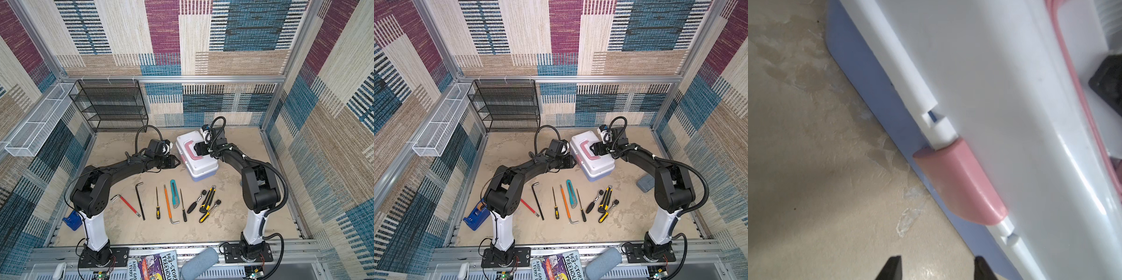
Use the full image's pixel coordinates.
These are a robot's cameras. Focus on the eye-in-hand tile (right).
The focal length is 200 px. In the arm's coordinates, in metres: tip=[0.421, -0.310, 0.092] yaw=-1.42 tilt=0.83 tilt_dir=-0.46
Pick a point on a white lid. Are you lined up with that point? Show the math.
White lid: pixel (1001, 92)
Going straight down, the gripper lands at: (885, 241)
Offset right in the image ~ -0.001 m
Offset up in the image ~ 0.065 m
Image right, in the arm's axes = (cos(yaw), sin(yaw)) = (cos(-1.42), sin(-1.42)) = (0.150, -0.989)
Image up, in the arm's axes = (-sin(yaw), cos(yaw)) = (0.989, 0.150)
Move = offset right * image right + offset up * image up = -0.001 * (0.150, -0.989) + 0.065 * (0.989, 0.150) = (0.064, 0.011) m
Target = tip + move = (0.421, -0.310) + (0.064, 0.011) = (0.485, -0.299) m
Length of the move = sqrt(0.064**2 + 0.011**2) = 0.065 m
Lined up (within 0.02 m)? 0.065 >= 0.02, so no
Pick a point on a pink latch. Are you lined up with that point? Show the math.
Pink latch: pixel (958, 184)
Going straight down, the gripper lands at: (885, 241)
Offset right in the image ~ 0.008 m
Offset up in the image ~ 0.037 m
Image right, in the arm's axes = (cos(yaw), sin(yaw)) = (cos(-1.42), sin(-1.42)) = (0.150, -0.989)
Image up, in the arm's axes = (-sin(yaw), cos(yaw)) = (0.989, 0.150)
Move = offset right * image right + offset up * image up = 0.008 * (0.150, -0.989) + 0.037 * (0.989, 0.150) = (0.038, -0.002) m
Target = tip + move = (0.421, -0.310) + (0.038, -0.002) = (0.459, -0.312) m
Length of the move = sqrt(0.038**2 + (-0.002)**2) = 0.038 m
Lined up (within 0.02 m)? 0.038 >= 0.02, so no
